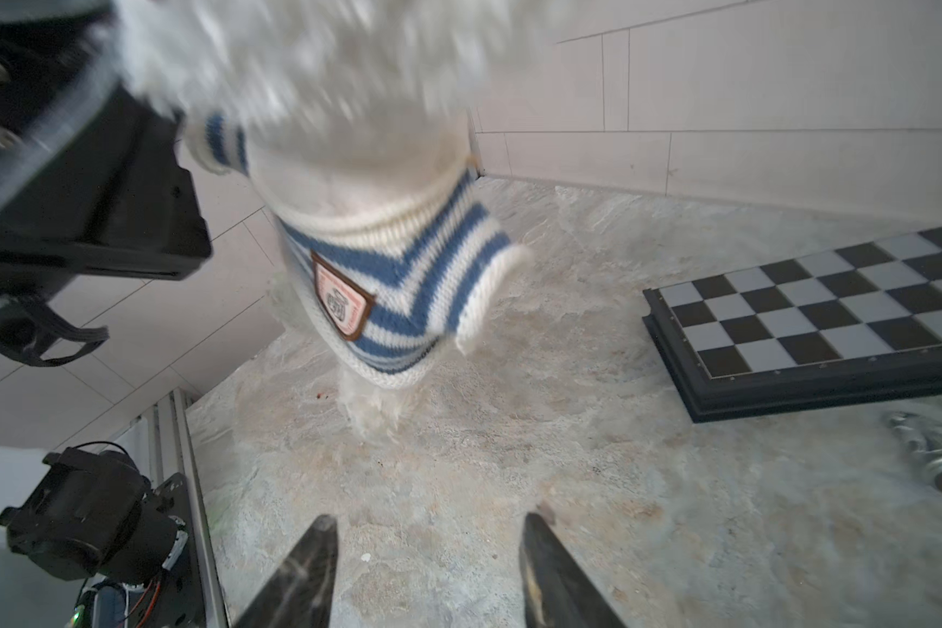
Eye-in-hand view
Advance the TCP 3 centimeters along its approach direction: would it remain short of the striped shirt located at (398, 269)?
yes

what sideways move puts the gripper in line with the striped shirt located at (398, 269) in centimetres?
0.6 centimeters to the left

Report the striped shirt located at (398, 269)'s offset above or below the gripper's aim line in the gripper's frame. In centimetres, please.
4.9 centimeters up

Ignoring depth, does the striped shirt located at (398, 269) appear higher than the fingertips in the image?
yes

